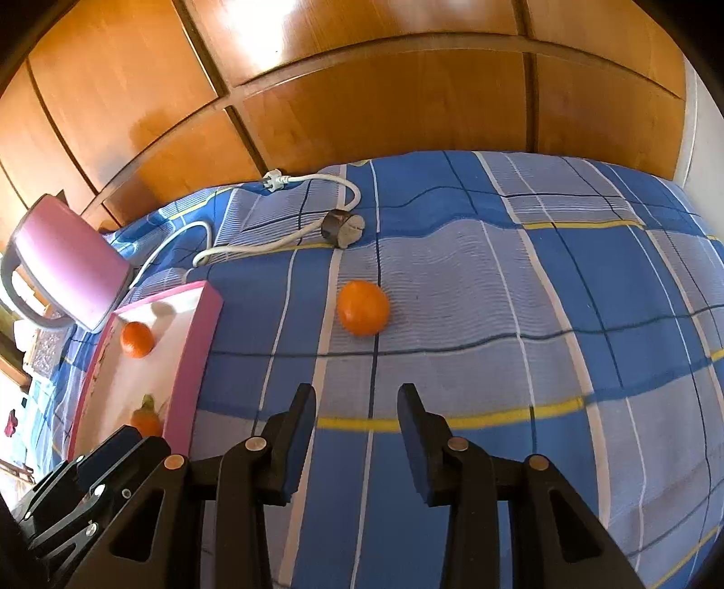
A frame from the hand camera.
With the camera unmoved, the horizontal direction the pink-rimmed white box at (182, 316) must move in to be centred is right.
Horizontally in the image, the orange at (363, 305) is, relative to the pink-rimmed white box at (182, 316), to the right.
